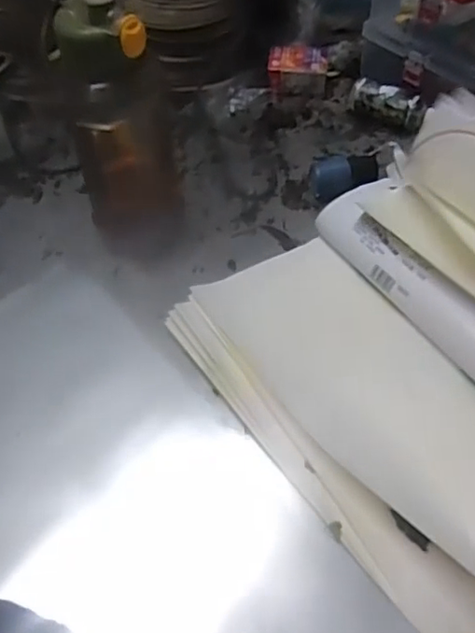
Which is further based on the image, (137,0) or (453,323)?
(137,0)

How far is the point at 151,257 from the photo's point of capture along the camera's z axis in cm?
59.1

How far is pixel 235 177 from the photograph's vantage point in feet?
2.187

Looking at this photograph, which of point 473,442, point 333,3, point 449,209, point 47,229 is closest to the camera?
point 473,442

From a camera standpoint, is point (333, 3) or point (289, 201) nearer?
point (289, 201)

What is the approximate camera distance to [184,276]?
57.9 cm

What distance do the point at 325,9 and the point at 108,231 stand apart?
41.3 centimetres

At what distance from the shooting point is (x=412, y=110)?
668 mm

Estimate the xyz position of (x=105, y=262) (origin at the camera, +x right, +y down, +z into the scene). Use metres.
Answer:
(-0.140, -0.056, 0.595)

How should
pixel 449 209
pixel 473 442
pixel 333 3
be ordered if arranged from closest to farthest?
pixel 473 442 < pixel 449 209 < pixel 333 3

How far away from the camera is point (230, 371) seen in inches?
19.49

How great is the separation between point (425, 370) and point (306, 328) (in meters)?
0.117

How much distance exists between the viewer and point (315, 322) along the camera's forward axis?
54.0cm

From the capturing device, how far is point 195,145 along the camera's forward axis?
2.335ft

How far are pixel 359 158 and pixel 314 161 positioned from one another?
52 millimetres

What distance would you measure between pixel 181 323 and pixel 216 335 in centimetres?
3.5

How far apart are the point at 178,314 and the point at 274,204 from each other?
19.8 centimetres

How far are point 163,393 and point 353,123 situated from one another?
41.5 cm

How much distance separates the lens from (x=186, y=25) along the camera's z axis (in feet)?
2.271

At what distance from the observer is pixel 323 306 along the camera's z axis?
0.546 m

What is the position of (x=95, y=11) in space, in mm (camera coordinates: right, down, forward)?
(-110, -235, 446)

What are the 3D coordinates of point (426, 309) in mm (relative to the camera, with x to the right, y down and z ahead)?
(175, -6, 512)
